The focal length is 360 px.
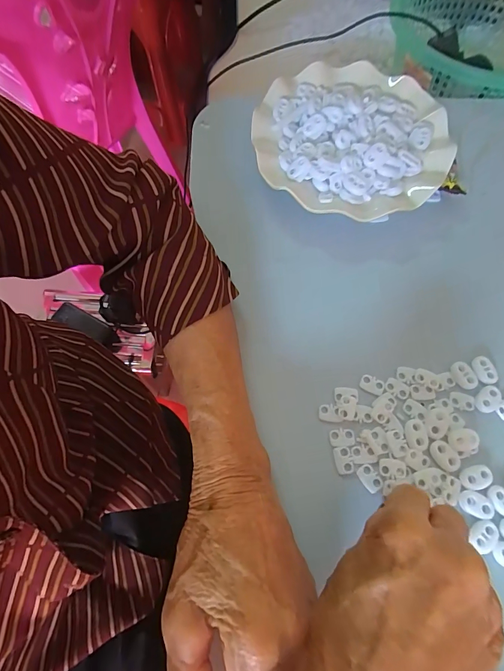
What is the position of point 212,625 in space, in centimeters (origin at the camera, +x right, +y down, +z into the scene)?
(-2.0, 14.3, 17.7)

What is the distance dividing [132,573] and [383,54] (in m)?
0.712

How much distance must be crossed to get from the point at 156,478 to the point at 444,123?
0.443 m

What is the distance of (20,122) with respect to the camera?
0.187 metres

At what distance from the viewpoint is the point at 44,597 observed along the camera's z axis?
257 mm

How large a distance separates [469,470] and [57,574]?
11.72 inches

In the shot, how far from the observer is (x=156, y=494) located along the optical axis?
359 mm

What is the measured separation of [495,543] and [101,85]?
79.0 centimetres

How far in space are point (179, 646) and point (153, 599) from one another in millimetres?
192

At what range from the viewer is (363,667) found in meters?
0.140

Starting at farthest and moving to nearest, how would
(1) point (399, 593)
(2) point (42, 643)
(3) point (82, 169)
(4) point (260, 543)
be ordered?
1. (2) point (42, 643)
2. (3) point (82, 169)
3. (4) point (260, 543)
4. (1) point (399, 593)

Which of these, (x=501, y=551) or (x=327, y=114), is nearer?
(x=501, y=551)

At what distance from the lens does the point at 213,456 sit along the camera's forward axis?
0.214 meters

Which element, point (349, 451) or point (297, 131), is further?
point (297, 131)

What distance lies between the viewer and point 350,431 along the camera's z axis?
0.850 ft

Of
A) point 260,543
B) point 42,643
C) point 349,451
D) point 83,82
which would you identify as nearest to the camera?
point 260,543

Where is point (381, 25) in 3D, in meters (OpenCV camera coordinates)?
(0.181, -0.432, 0.499)

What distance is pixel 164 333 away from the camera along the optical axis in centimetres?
24.7

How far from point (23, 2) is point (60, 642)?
0.850 metres

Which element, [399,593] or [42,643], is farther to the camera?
[42,643]

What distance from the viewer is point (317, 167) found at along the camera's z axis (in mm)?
310

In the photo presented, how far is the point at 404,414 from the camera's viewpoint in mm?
264

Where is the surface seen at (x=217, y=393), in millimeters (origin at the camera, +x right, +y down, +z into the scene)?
(-22, 37, 229)
